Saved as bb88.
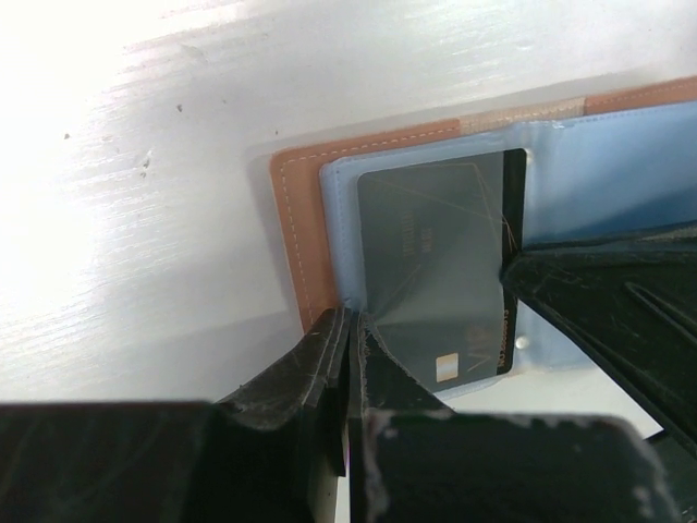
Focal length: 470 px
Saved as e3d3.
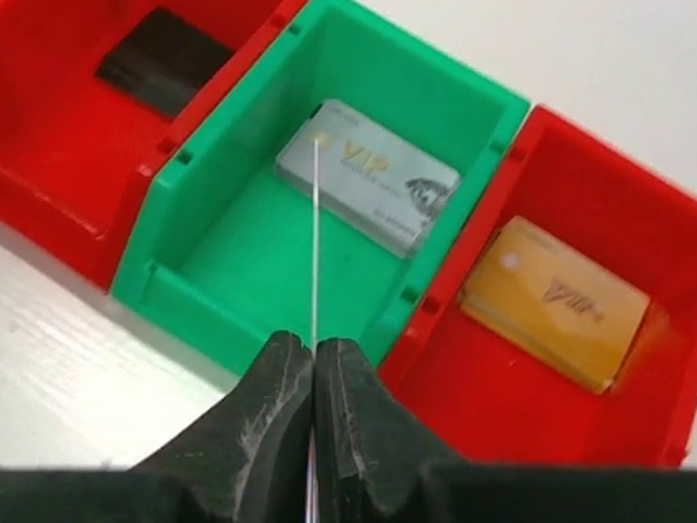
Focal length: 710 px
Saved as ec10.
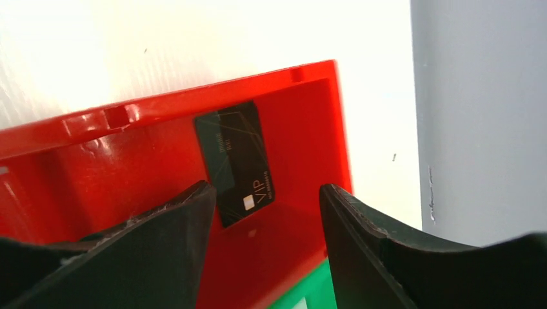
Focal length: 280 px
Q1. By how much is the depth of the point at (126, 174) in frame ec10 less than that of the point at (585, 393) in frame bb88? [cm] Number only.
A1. 4.2

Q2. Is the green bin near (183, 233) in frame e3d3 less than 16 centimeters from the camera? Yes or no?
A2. no

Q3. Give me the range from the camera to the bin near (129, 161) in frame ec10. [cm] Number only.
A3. 17.1

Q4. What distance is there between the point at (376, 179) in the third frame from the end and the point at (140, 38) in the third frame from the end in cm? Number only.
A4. 7.1

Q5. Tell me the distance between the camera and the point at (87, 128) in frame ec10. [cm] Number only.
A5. 9.4

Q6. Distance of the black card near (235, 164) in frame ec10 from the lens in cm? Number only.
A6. 21.7

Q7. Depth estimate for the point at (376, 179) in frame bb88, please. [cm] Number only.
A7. 14.2

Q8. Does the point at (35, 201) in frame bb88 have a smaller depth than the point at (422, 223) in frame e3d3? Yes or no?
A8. yes

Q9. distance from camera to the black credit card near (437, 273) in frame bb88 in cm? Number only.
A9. 15.7

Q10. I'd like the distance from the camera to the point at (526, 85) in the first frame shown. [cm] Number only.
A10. 15.4

